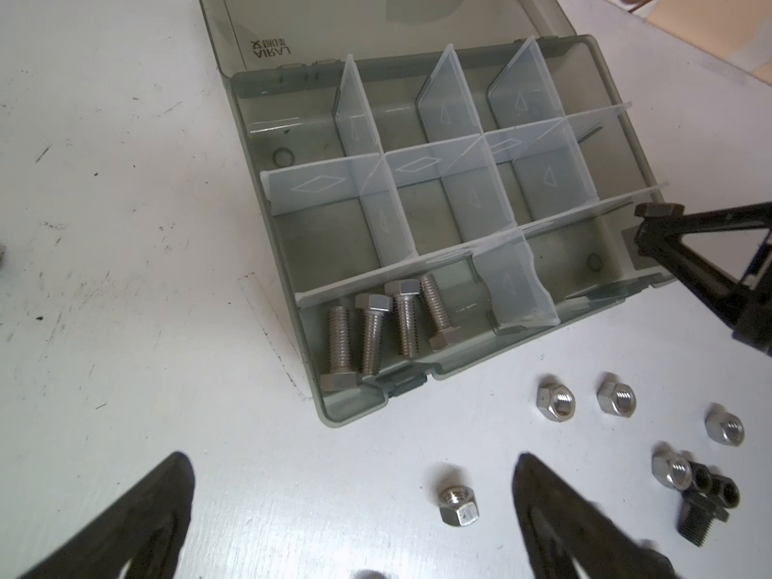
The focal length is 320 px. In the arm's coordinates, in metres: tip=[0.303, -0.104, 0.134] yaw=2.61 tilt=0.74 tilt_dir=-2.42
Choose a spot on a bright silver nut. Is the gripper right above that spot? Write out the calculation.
Bright silver nut: pixel (556, 403)
Spot straight below the gripper: (303, 416)
Offset right in the picture ~ 0.191 m
Offset up in the picture ~ 0.002 m
Picture right, in the arm's axes = (cos(yaw), sin(yaw)) = (cos(2.61), sin(2.61)) = (-0.862, 0.507)
Picture up, in the arm's axes = (-sin(yaw), cos(yaw)) = (-0.507, -0.862)
Move = offset right * picture right + offset up * picture up = 0.191 * (-0.862, 0.507) + 0.002 * (-0.507, -0.862) = (-0.166, 0.095) m
Target = tip + move = (0.303, -0.104) + (-0.166, 0.095) = (0.137, -0.009) m
Length of the move = sqrt((-0.166)**2 + 0.095**2) = 0.191 m
Lined up (within 0.02 m)? 0.191 >= 0.02, so no
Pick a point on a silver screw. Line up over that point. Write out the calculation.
Silver screw: pixel (376, 304)
Spot straight below the gripper: (303, 416)
Offset right in the picture ~ 0.041 m
Offset up in the picture ~ 0.065 m
Picture right, in the arm's axes = (cos(yaw), sin(yaw)) = (cos(2.61), sin(2.61)) = (-0.862, 0.507)
Picture up, in the arm's axes = (-sin(yaw), cos(yaw)) = (-0.507, -0.862)
Move = offset right * picture right + offset up * picture up = 0.041 * (-0.862, 0.507) + 0.065 * (-0.507, -0.862) = (-0.068, -0.035) m
Target = tip + move = (0.303, -0.104) + (-0.068, -0.035) = (0.235, -0.139) m
Length of the move = sqrt((-0.068)**2 + (-0.035)**2) = 0.076 m
Lined up already (within 0.02 m)? 0.076 >= 0.02, so no
